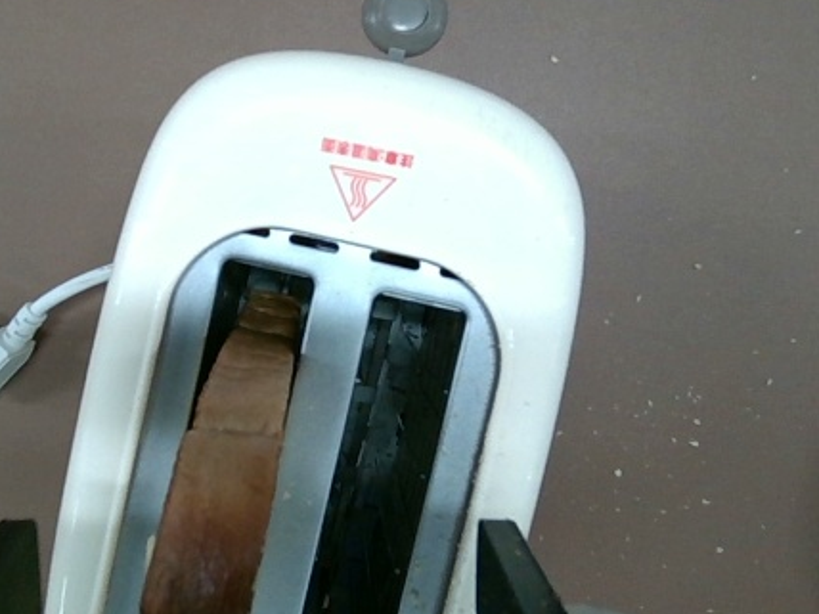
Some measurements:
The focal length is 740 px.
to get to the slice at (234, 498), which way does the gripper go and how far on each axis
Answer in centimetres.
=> left by 0.3 centimeters, then up by 2.1 centimeters, then back by 3.0 centimeters
